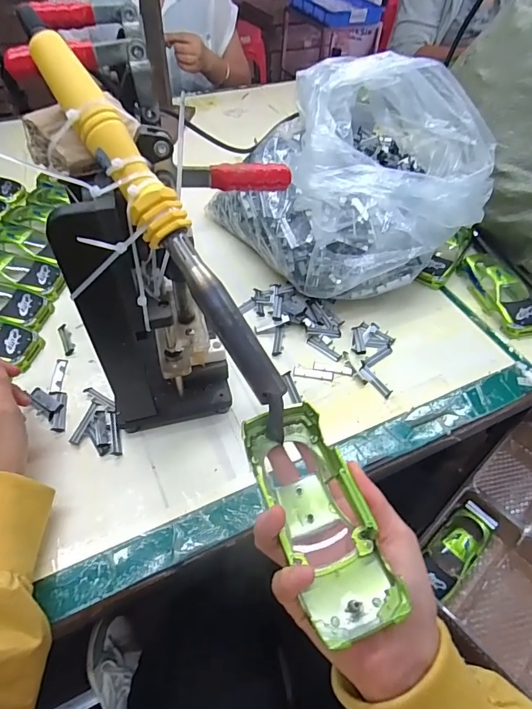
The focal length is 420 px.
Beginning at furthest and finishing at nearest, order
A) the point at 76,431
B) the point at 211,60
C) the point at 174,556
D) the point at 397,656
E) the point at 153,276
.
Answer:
the point at 211,60 → the point at 76,431 → the point at 174,556 → the point at 153,276 → the point at 397,656

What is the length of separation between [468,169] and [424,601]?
0.461 metres

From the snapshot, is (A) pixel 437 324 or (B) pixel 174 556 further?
(A) pixel 437 324

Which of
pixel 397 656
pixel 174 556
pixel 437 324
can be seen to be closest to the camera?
pixel 397 656

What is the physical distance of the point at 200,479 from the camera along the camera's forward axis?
0.382 meters

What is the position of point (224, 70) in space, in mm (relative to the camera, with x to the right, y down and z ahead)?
(-99, -689, 1021)

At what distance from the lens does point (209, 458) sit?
1.297ft

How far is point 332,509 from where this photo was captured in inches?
10.43

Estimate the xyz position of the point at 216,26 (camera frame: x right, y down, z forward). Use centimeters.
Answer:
(-12.2, -81.4, 104.3)

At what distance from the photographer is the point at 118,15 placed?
0.362m

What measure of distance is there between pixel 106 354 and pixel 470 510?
49.0cm

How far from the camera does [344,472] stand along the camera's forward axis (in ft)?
0.816

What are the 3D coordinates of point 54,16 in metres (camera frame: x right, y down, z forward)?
(-0.173, -0.277, 0.344)

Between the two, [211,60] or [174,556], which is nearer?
[174,556]

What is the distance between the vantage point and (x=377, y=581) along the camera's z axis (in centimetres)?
23.2

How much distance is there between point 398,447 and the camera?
40.6cm

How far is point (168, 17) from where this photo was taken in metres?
0.979

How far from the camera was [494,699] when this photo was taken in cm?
25.0

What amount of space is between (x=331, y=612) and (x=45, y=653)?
8.66 inches

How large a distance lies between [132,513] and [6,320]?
0.869 feet

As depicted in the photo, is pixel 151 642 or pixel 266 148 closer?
pixel 266 148

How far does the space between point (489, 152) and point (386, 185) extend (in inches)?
6.54

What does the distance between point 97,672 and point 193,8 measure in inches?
55.06
